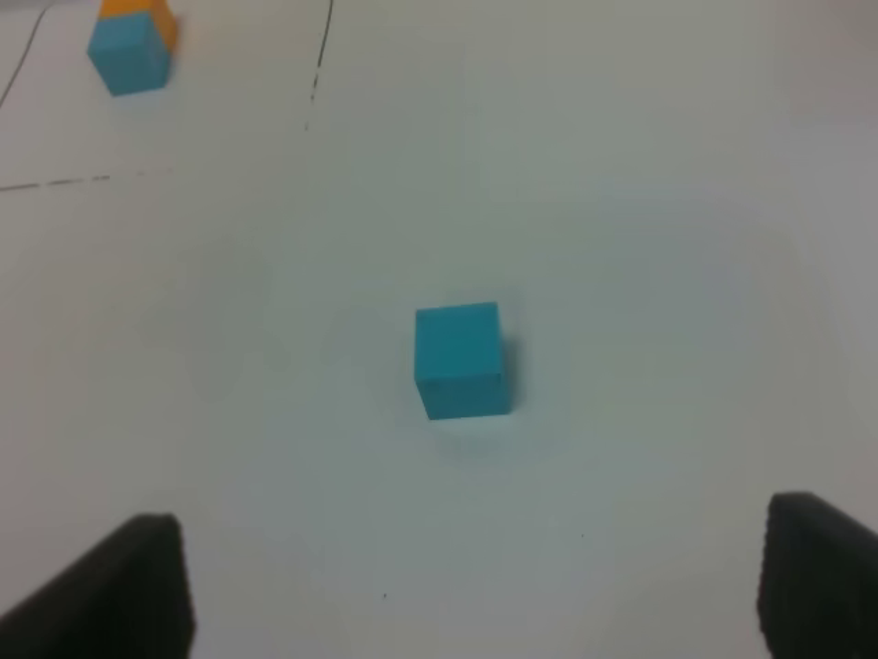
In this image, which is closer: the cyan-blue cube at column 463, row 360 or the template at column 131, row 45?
The cyan-blue cube
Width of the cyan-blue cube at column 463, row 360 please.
4.1 centimeters
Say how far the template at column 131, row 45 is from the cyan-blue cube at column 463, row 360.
36.9 centimeters
